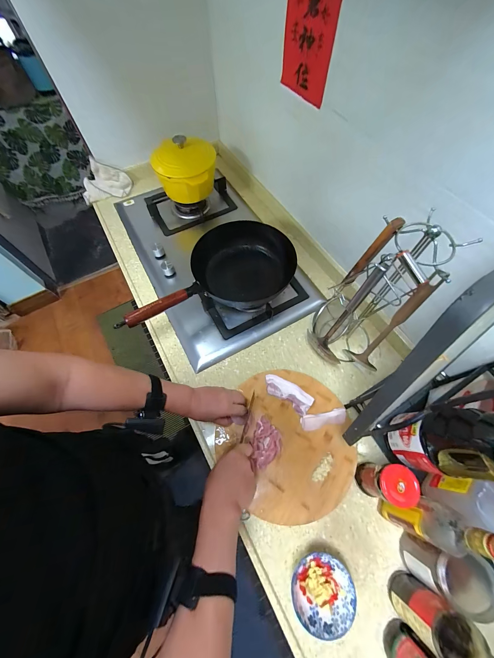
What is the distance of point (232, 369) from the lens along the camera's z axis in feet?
2.194

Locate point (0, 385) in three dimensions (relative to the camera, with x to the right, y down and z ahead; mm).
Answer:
(-281, 64, 282)

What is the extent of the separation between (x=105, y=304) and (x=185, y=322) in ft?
3.880

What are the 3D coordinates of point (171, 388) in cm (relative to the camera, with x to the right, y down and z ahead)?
(-15.1, 11.8, 49.3)

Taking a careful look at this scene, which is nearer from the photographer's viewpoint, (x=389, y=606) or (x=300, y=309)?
(x=389, y=606)

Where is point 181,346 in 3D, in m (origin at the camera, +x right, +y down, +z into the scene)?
(-0.183, 0.049, 0.694)

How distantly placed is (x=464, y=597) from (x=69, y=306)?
6.618 feet

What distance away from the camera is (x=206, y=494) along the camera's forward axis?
0.410 meters

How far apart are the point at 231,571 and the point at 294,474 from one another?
24.8 centimetres

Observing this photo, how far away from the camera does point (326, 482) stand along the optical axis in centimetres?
53.7

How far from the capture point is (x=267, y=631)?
1052 millimetres

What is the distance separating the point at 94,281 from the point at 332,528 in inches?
72.61

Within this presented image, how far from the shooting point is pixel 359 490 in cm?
54.5

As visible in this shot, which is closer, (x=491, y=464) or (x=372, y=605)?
(x=491, y=464)

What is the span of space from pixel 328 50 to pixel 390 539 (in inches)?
38.97

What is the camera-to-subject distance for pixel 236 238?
0.735 metres

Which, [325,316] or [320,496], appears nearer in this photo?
[320,496]

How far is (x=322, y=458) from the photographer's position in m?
0.555

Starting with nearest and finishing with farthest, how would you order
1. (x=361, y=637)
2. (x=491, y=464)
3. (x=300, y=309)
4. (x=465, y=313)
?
(x=465, y=313)
(x=491, y=464)
(x=361, y=637)
(x=300, y=309)

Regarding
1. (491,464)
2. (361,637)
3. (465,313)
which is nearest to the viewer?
(465,313)

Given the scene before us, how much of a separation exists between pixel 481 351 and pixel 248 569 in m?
1.315

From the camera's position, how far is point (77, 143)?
5.110ft

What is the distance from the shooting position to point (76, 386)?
377 millimetres
